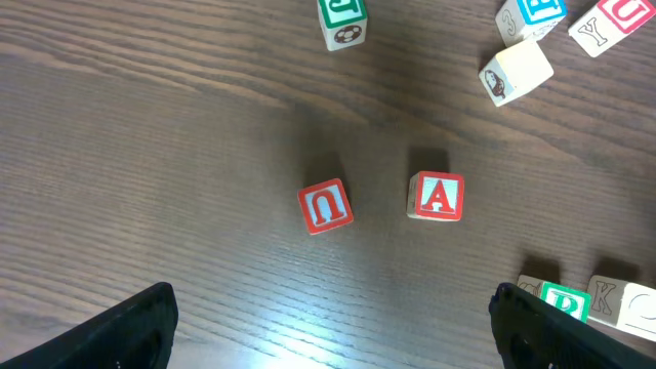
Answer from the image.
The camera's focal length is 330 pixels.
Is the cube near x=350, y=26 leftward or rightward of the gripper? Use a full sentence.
Horizontally, the cube near x=350, y=26 is offset from the gripper to the right.
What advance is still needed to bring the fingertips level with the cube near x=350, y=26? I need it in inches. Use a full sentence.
Measured along the approach axis, the fingertips are short of the cube near x=350, y=26 by 7.4 in.
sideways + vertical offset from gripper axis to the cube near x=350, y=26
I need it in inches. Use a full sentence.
In the gripper's own frame, pointing the fingers straight at the cube near x=350, y=26 calls for a shift of 0.6 in right and 2.7 in up.
